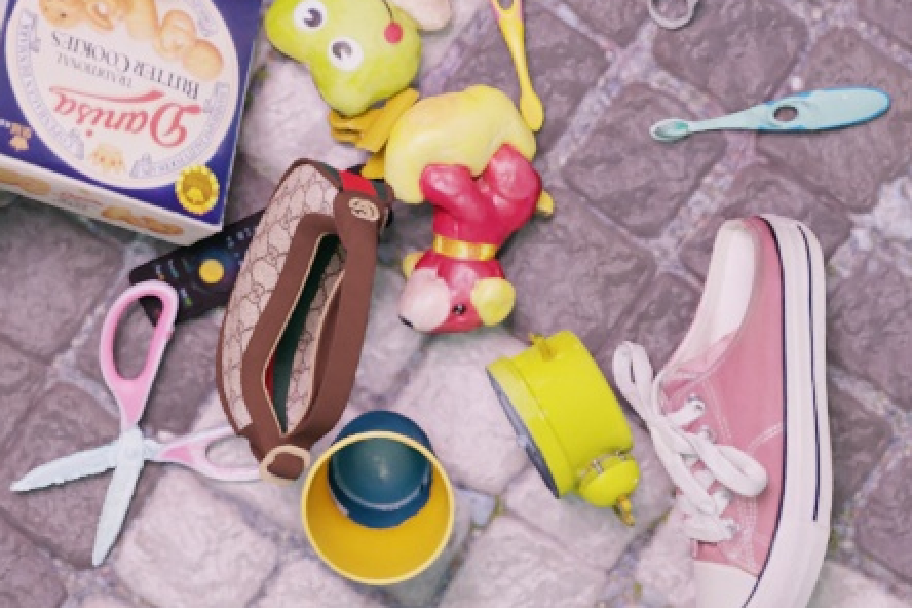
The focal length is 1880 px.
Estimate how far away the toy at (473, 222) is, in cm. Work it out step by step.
Opposite edges: (468, 87), (468, 330)
Actual size across the view: about 13.4 cm
Size in pixels = 330 - 87 = 243 px
Depth = focal length * actual size / size in pixels = 1880 * 13.4 / 243 = 103.7 cm
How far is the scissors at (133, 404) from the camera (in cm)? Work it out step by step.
Opposite edges: (162, 281), (94, 565)
Actual size across the view: about 16.5 cm
Size in pixels = sqrt((162 - 94)^2 + (565 - 281)^2) = 292 px
Depth = focal length * actual size / size in pixels = 1880 * 16.5 / 292 = 106.2 cm
